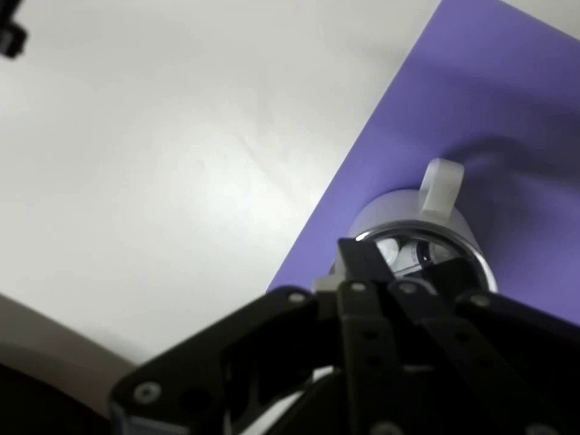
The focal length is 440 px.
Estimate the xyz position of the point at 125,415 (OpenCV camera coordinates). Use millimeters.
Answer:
(-29, 35, 78)

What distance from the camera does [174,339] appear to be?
40.1cm

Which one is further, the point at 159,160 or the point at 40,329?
the point at 40,329

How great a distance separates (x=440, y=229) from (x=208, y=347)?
0.16 metres

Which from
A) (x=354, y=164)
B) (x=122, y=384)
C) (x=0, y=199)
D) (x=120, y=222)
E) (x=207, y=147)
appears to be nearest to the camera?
(x=122, y=384)

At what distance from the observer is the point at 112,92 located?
0.36m

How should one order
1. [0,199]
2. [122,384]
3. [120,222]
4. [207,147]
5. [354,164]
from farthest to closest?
1. [0,199]
2. [120,222]
3. [207,147]
4. [354,164]
5. [122,384]

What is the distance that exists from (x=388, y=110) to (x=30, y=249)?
352mm

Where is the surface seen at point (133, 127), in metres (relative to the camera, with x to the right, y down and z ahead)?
(-0.129, -0.074, 0.362)

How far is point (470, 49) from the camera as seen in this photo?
28.7 centimetres

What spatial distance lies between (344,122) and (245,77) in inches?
3.20

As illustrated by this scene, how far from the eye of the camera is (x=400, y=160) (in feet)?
1.03

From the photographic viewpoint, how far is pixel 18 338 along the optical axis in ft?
1.48

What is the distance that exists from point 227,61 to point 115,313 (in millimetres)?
250

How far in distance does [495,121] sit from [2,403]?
18.70 inches

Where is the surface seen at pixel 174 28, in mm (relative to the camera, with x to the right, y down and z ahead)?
(-88, -143, 334)

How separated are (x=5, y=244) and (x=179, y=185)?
0.20 m

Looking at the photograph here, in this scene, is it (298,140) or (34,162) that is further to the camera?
(34,162)

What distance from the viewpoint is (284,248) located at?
0.35 metres

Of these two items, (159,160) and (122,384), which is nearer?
(122,384)

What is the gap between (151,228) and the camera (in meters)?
0.38

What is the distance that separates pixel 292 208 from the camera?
1.125ft

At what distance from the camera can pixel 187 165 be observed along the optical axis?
35.7cm
